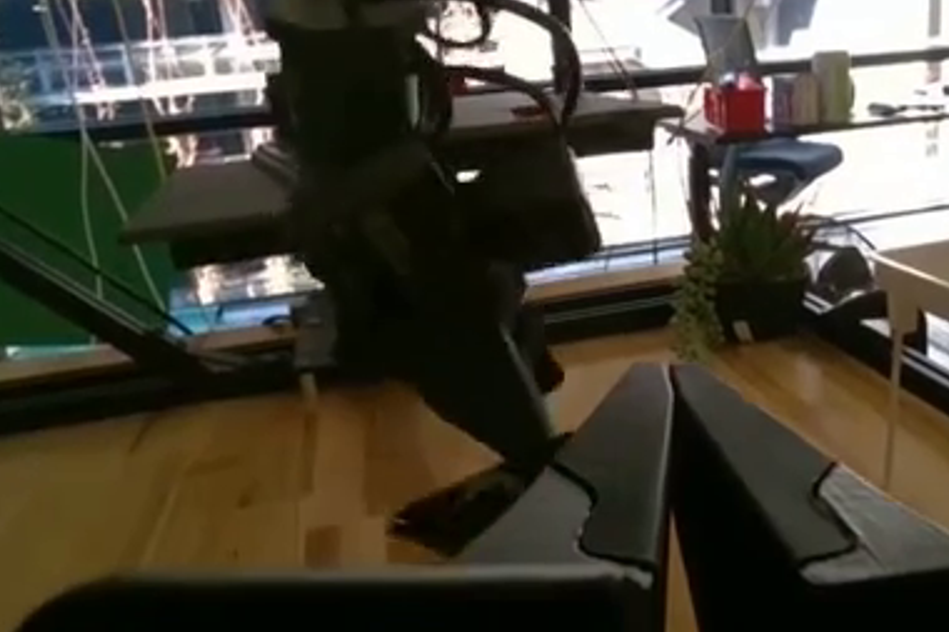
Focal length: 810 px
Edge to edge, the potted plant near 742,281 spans 10 centimetres.
